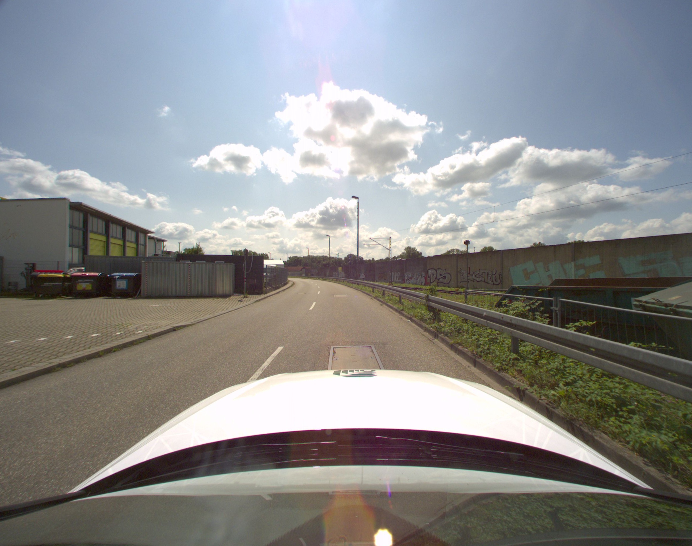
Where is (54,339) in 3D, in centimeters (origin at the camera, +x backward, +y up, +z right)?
(-592, -154, -679)

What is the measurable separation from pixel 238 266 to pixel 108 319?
38.7ft

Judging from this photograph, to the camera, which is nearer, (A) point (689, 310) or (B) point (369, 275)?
(A) point (689, 310)

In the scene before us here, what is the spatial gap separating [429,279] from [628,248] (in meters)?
20.5

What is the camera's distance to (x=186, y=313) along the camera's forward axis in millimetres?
10476

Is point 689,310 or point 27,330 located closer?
point 689,310

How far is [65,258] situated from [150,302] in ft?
36.0

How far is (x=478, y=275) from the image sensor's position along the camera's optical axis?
27.7 metres

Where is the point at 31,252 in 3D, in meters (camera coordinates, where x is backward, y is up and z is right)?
(-17.57, 1.27, -21.70)

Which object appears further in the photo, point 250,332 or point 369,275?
point 369,275

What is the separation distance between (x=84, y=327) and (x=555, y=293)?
11830mm

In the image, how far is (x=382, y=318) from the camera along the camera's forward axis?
8.85 m

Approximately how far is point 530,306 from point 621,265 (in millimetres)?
17843

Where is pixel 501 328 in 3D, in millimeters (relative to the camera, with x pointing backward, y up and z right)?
(-4207, -915, 2445)

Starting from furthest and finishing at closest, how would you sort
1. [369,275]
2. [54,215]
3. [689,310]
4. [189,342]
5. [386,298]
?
[369,275] → [54,215] → [386,298] → [189,342] → [689,310]

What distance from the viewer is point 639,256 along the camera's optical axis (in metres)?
16.2

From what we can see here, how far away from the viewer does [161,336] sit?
674cm

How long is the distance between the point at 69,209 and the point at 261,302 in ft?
53.9

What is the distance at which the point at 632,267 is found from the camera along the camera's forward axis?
16.5 meters

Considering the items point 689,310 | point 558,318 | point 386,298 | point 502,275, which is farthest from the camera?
point 502,275

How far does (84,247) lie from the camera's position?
67.1 feet

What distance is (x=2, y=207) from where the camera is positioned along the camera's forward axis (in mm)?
17122

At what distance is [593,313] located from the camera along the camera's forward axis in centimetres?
493
